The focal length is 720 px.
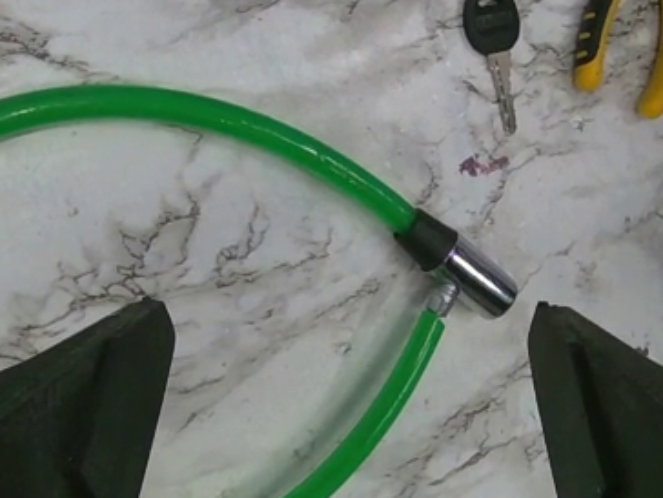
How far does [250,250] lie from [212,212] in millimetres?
21

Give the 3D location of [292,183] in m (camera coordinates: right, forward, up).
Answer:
(-0.016, 0.292, 0.027)

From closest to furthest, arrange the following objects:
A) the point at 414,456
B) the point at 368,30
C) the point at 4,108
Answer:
the point at 4,108, the point at 368,30, the point at 414,456

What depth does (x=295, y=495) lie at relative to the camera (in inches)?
11.10

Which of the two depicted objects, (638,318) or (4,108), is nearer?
(4,108)

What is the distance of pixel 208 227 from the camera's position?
283 mm

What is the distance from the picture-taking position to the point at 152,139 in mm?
274

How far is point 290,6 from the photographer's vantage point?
28.7cm

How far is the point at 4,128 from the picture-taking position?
25.0cm

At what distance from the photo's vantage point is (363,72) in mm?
298

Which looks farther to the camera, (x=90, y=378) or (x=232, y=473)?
(x=232, y=473)

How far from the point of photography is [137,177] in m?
0.274

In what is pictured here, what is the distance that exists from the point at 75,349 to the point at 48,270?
6.38 inches

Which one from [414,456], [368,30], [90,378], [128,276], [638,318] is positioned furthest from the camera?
[638,318]

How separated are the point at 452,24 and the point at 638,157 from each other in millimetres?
118

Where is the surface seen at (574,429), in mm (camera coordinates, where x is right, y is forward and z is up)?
(41, 118, -30)

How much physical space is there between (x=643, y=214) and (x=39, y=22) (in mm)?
282

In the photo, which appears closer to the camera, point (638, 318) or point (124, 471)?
point (124, 471)

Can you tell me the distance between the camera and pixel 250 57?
0.283 metres

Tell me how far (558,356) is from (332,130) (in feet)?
0.607

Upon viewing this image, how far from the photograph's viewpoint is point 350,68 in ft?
0.971

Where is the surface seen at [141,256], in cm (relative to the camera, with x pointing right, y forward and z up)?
(-7.2, 27.6, -0.3)

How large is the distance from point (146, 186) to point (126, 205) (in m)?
0.010
